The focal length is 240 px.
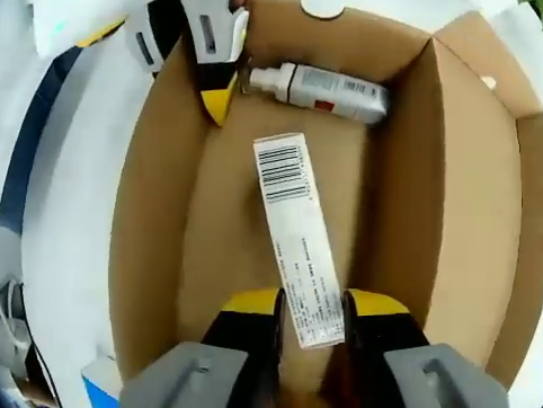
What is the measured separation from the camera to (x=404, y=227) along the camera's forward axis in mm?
126

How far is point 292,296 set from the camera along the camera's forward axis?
11.0cm

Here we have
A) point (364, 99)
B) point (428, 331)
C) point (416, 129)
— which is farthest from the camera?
point (364, 99)

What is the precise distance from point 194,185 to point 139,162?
0.08 metres

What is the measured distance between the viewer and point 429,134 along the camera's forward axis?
0.11 meters

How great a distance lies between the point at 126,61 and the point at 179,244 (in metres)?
0.22

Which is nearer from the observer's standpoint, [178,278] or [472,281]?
[472,281]

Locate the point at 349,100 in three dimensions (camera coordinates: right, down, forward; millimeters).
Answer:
(57, -77, 158)

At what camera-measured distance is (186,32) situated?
10.6cm

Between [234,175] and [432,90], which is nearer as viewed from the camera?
[432,90]

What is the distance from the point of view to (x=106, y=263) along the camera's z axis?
185 mm

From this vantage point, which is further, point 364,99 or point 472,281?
point 364,99

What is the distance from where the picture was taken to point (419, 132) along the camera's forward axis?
12.0cm

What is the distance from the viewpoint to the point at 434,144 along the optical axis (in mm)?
105

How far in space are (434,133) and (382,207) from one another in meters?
0.07

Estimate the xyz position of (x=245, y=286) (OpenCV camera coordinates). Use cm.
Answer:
(-2.2, 6.5, 17.7)

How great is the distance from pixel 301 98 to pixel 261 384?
7.03 inches

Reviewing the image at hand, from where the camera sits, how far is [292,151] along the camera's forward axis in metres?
0.12

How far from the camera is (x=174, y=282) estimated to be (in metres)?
0.17

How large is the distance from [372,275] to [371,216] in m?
0.05

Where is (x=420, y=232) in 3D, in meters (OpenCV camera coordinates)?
(0.080, 0.017, 0.110)

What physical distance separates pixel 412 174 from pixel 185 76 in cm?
15.5

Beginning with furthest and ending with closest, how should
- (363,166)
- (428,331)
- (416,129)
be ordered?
1. (363,166)
2. (416,129)
3. (428,331)
